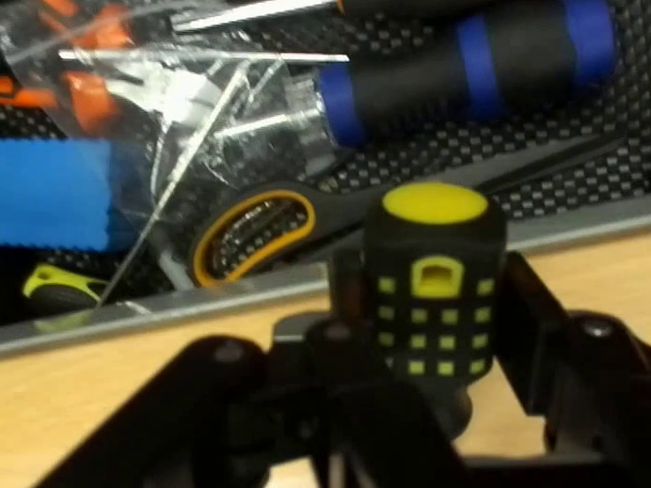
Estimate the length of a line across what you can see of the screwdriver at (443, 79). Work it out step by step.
True size ≈ 13.7 cm
Opposite edges: (295, 128), (613, 23)
Apparent size = √((613 - 295)² + (128 - 23)²) = 335 px
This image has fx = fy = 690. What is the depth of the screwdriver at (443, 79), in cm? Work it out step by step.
Distance = focal length × true size / apparent size = 690 × 13.7 / 335 = 28.2 cm
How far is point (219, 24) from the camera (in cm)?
30.9
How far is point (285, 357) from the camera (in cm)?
13.1
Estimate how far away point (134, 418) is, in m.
0.10
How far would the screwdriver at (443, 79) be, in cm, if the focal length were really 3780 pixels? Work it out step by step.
Distance = focal length × true size / apparent size = 3780 × 13.7 / 335 = 154.6 cm
